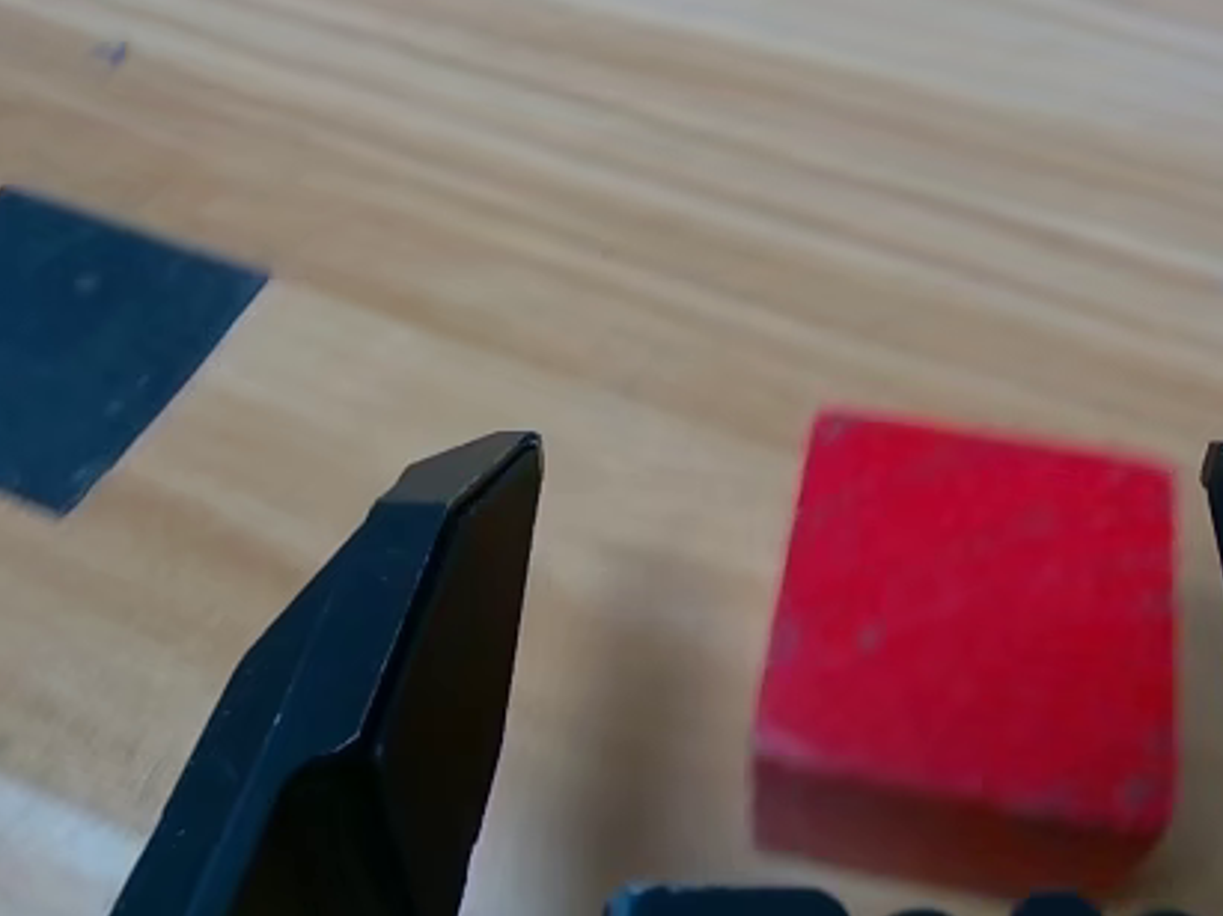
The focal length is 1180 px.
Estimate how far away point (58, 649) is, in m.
0.155
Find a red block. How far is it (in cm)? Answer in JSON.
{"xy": [977, 620], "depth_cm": 11.8}
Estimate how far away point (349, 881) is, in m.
0.083
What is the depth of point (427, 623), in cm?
9.1
